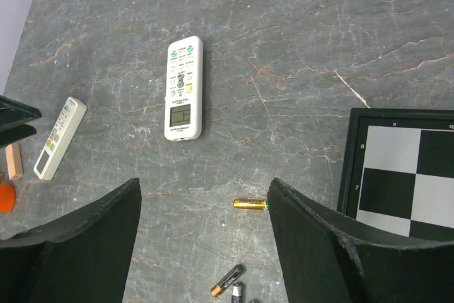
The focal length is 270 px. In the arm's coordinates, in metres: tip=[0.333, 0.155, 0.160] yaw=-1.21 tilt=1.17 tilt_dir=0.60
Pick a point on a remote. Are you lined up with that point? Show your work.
Remote: pixel (185, 50)
Where the gripper would land, going straight down: (278, 196)
Offset right in the image ≈ -0.099 m
Offset up in the image ≈ 0.184 m
Image right, in the arm's axes = (cos(yaw), sin(yaw)) = (cos(-1.21), sin(-1.21)) = (0.353, -0.936)
Image up, in the arm's axes = (-sin(yaw), cos(yaw)) = (0.936, 0.353)
Move = offset right * image right + offset up * image up = -0.099 * (0.353, -0.936) + 0.184 * (0.936, 0.353) = (0.137, 0.158) m
Goal = tip + move = (0.333, 0.155) + (0.137, 0.158) = (0.470, 0.313) m
Length of the move = sqrt(0.137^2 + 0.158^2) = 0.209 m
Lined up (within 0.02 m)? 0.209 >= 0.02, so no
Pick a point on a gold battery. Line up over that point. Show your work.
Gold battery: pixel (243, 203)
Where the gripper would land, going straight down: (278, 196)
Offset right in the image ≈ -0.036 m
Offset up in the image ≈ -0.007 m
Image right, in the arm's axes = (cos(yaw), sin(yaw)) = (cos(-1.21), sin(-1.21)) = (0.353, -0.936)
Image up, in the arm's axes = (-sin(yaw), cos(yaw)) = (0.936, 0.353)
Move = offset right * image right + offset up * image up = -0.036 * (0.353, -0.936) + (-0.007) * (0.936, 0.353) = (-0.019, 0.031) m
Goal = tip + move = (0.333, 0.155) + (-0.019, 0.031) = (0.314, 0.186) m
Length of the move = sqrt((-0.019)^2 + 0.031^2) = 0.036 m
Lined up before moving (within 0.02 m)? 0.036 >= 0.02, so no
